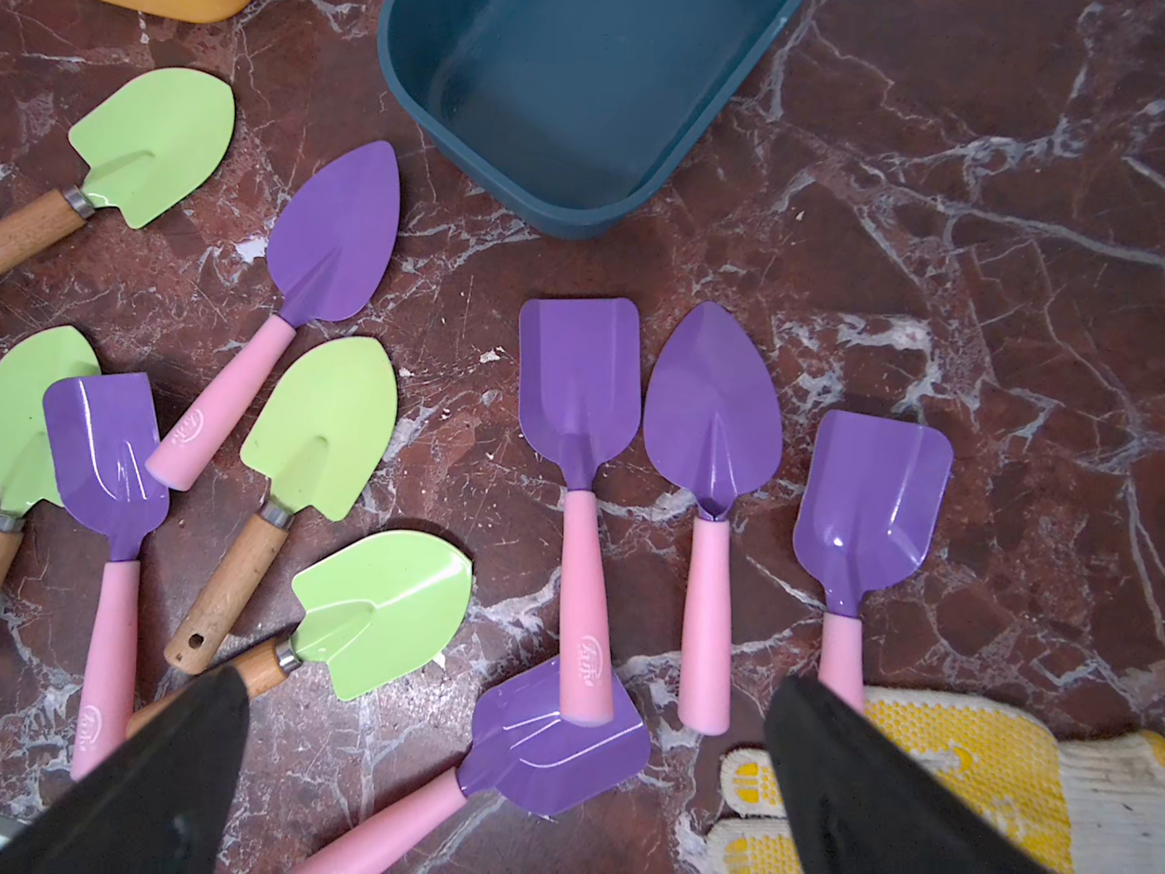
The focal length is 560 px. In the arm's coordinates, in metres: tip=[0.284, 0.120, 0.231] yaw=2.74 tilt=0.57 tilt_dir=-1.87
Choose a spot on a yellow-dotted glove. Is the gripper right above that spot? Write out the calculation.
Yellow-dotted glove: at (1096, 806)
Spot straight below the gripper: (532, 519)
Error right in the image ≈ 0.288 m
Error up in the image ≈ -0.129 m
Image right, in the arm's axes = (cos(yaw), sin(yaw)) = (cos(2.74), sin(2.74)) = (-0.920, 0.391)
Image up, in the arm's axes = (-sin(yaw), cos(yaw)) = (-0.391, -0.920)
Move = error right × image right + error up × image up = 0.288 × (-0.920, 0.391) + (-0.129) × (-0.391, -0.920) = (-0.215, 0.231) m
New position = tip + move = (0.284, 0.120) + (-0.215, 0.231) = (0.069, 0.351) m
Distance to move = √((-0.215)² + 0.231²) = 0.316 m
Lined up (within 0.02 m)? 0.316 ≥ 0.02, so no
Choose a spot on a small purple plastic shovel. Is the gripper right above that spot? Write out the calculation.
Small purple plastic shovel: at (881, 462)
Spot straight below the gripper: (532, 519)
Error right in the image ≈ 0.185 m
Error up in the image ≈ 0.033 m
Image right, in the arm's axes = (cos(yaw), sin(yaw)) = (cos(2.74), sin(2.74)) = (-0.920, 0.391)
Image up, in the arm's axes = (-sin(yaw), cos(yaw)) = (-0.391, -0.920)
Move = error right × image right + error up × image up = 0.185 × (-0.920, 0.391) + 0.033 × (-0.391, -0.920) = (-0.183, 0.042) m
New position = tip + move = (0.284, 0.120) + (-0.183, 0.042) = (0.101, 0.162) m
Distance to move = √((-0.183)² + 0.042²) = 0.188 m
Lined up (within 0.02 m)? 0.188 ≥ 0.02, so no
